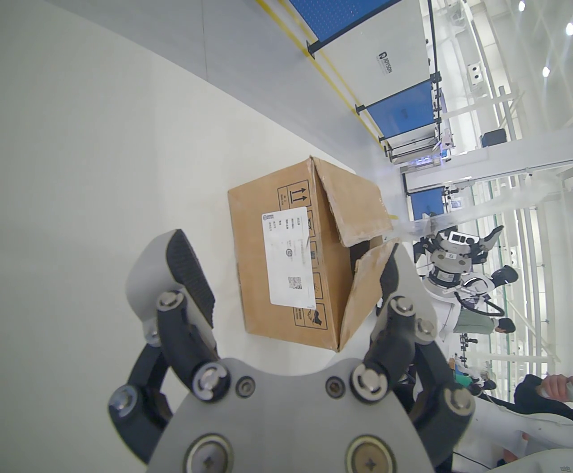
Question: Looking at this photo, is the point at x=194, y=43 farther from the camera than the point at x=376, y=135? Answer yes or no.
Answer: no

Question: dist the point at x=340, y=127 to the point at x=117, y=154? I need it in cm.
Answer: approximately 266.9cm

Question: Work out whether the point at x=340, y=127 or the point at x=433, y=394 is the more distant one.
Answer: the point at x=340, y=127

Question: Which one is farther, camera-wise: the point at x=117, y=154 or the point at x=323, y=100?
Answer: the point at x=323, y=100

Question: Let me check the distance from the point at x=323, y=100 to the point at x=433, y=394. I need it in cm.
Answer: approximately 259.3cm

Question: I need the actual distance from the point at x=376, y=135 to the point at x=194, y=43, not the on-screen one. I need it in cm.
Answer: approximately 351.2cm

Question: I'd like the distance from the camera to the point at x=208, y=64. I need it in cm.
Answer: approximately 106.4cm

